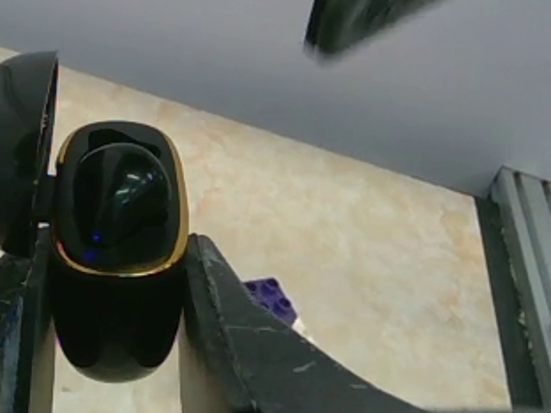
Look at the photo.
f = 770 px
the surface at [9, 99] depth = 12.6 cm
measured depth of the surface at [82, 75] = 76.4 cm
distance the surface at [442, 318] to the surface at [105, 207] = 56.1 cm
nearest pick (the surface at [442, 318], the surface at [521, 6]) = The surface at [442, 318]
depth of the surface at [168, 230] = 12.3 cm
the surface at [126, 286] observed depth = 11.6 cm
